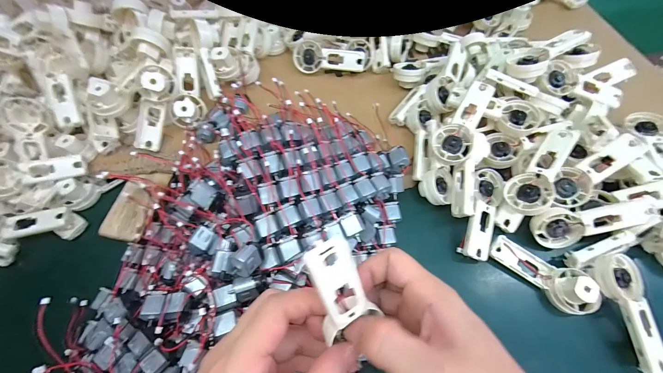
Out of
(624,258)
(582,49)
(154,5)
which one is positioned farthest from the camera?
(154,5)

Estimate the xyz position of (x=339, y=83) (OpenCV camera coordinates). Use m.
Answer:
(0.011, -0.143, 0.395)

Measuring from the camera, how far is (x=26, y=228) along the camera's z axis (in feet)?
0.987

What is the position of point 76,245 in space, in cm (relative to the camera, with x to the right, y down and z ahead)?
(-28.0, 6.5, 31.2)

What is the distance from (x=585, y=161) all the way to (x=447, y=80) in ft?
0.522

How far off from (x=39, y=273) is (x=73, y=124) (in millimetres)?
164

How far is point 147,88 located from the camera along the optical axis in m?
0.300

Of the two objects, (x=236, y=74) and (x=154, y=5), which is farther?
(x=154, y=5)

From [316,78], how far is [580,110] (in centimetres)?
31.2

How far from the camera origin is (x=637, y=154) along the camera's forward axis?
271 mm

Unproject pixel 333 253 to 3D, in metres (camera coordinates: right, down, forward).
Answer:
(0.001, 0.034, 0.145)

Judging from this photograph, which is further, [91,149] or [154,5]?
[154,5]

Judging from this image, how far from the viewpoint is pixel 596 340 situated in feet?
0.852

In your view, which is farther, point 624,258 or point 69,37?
point 69,37

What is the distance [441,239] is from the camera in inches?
11.73

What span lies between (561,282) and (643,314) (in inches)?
2.43

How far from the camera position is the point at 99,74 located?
36.2cm

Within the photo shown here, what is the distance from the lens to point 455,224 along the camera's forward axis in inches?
11.62

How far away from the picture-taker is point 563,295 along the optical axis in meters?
0.258

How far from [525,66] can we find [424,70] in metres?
0.107

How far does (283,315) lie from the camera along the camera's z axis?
160 millimetres

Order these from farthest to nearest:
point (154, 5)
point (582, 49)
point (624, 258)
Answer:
point (154, 5) > point (582, 49) > point (624, 258)

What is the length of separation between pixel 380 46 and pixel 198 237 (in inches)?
12.70
